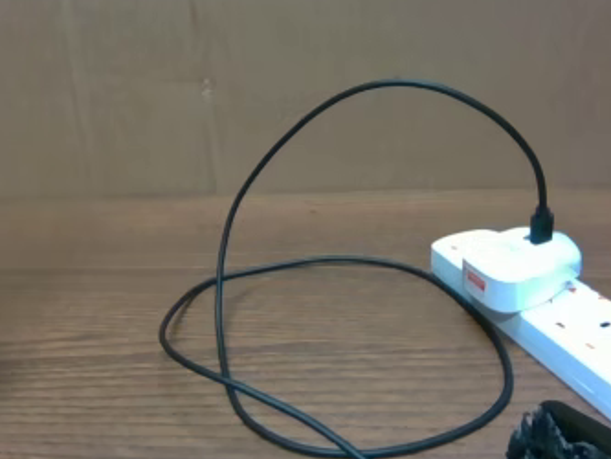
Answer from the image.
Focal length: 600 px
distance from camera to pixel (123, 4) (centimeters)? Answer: In camera coordinates, pixel (123, 4) has a depth of 57.0 centimeters.
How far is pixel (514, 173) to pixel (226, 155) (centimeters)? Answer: Measured in 3D, the distance from pixel (514, 173) to pixel (226, 155) is 29.1 centimeters.
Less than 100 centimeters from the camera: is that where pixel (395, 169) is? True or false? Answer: True.
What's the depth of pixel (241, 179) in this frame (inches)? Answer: In camera coordinates, pixel (241, 179) has a depth of 25.3 inches.
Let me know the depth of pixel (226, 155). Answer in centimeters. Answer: The z-distance from the camera to pixel (226, 155) is 63.3 centimeters.
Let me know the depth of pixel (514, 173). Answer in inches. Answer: The z-distance from the camera to pixel (514, 173) is 24.0 inches.
